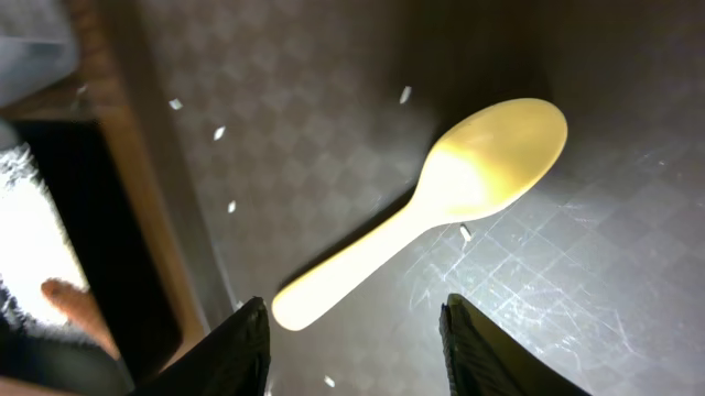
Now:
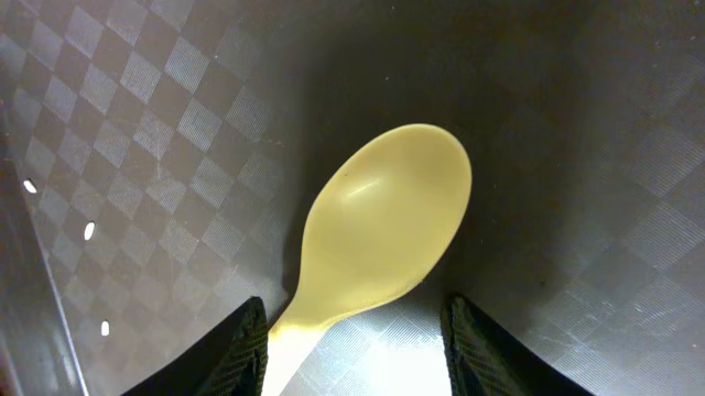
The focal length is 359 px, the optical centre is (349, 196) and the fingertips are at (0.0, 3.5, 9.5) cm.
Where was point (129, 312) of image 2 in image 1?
[250, 192]
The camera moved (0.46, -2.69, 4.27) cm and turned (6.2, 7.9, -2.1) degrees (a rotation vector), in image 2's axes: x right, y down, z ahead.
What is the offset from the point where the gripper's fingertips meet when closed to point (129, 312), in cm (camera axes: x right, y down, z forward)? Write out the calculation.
Same point in image 1: (250, 192)
Lens distortion: small
With the camera's turn undone = (250, 192) rotated by (-6.2, -7.9, 2.1) degrees = (193, 227)
Shift in y = 227 − 312 = -85 px
Pixels from centre = 227 − 196 = 31 px
Depth = (focal length × move down − pixels from centre × move ahead) ÷ shift = (359 × (-2.69) − 31 × 4.27) ÷ (-85) = (-965.71 − 132.37) ÷ (-85) = -1098.08 ÷ (-85) = 12.9 cm
Right of the camera ≈ -8.0 cm
Down from the camera ≈ 4.3 cm
Offset = (right, down, depth) − fingertips = (-8.0, 4.3, 12.9) − (0.0, 3.5, 9.5) = (-8.0, 0.8, 3.4) cm
Between the fingers? no
